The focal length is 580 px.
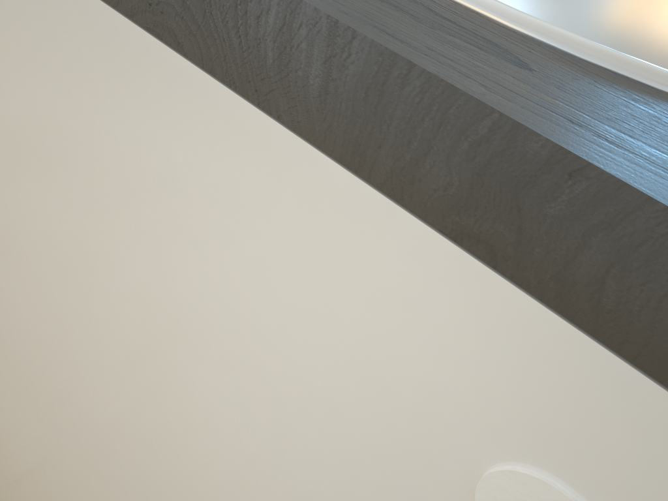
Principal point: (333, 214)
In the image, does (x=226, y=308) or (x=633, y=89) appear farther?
(x=226, y=308)

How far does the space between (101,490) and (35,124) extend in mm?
311

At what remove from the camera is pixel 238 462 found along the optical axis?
295mm

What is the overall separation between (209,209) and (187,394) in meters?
0.12

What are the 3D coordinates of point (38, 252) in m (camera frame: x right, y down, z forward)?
(-0.18, 0.02, 0.36)

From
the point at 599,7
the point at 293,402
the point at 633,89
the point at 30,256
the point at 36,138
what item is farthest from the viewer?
the point at 599,7

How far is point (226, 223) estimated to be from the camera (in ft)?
0.75

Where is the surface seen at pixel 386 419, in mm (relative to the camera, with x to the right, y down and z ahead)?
(19, 75, 210)

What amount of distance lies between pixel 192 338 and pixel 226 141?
0.11 meters

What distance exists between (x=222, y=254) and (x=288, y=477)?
11 cm

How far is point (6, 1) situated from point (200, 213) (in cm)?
15

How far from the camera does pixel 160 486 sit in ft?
1.23

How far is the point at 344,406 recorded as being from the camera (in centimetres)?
22

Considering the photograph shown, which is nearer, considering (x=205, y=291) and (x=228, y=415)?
(x=205, y=291)

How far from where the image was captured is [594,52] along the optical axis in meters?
0.19

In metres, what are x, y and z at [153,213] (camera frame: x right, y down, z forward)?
(-0.08, 0.00, 0.26)

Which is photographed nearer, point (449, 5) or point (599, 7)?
point (449, 5)

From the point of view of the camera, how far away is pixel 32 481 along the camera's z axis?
60 cm

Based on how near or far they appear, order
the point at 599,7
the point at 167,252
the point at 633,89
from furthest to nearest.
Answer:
the point at 599,7, the point at 167,252, the point at 633,89

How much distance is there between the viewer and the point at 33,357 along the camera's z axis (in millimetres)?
446

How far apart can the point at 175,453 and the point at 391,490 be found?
0.17 m

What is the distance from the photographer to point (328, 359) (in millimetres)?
219

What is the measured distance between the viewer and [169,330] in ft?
0.95
